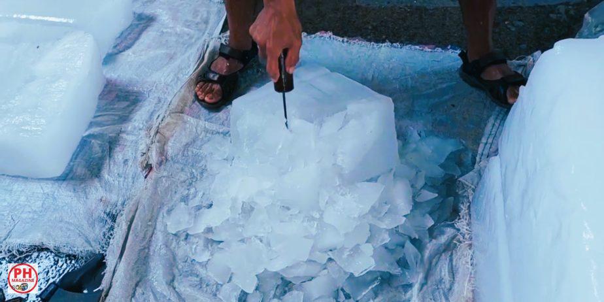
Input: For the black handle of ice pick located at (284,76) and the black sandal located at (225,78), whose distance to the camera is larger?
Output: black sandal
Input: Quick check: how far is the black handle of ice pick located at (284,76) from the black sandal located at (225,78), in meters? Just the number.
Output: 0.46
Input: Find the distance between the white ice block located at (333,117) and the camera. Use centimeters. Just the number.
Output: 155
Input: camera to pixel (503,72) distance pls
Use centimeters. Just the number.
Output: 179
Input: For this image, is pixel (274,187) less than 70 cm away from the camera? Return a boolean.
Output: false
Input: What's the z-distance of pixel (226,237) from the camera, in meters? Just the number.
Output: 1.55
